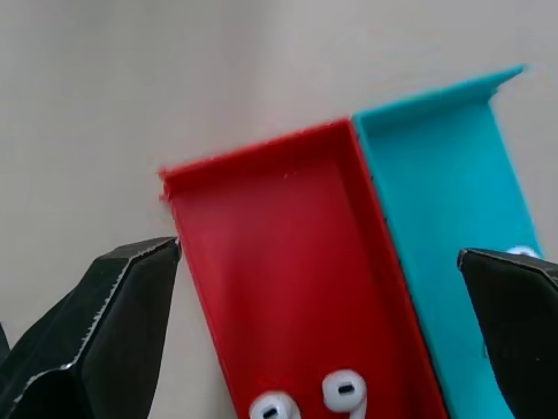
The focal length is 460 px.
depth of the red tray at pixel (x=282, y=264) - 0.174m
the spot at (x=132, y=297) to the red tray at pixel (x=282, y=264) dist - 0.105m
range the spot at (x=262, y=386) to the spot at (x=216, y=343) - 0.024m
the spot at (x=279, y=417) camera distance - 0.162m
closer one (the spot at (x=132, y=297), the spot at (x=262, y=386)) - the spot at (x=132, y=297)
camera range to the spot at (x=216, y=343) - 0.169m
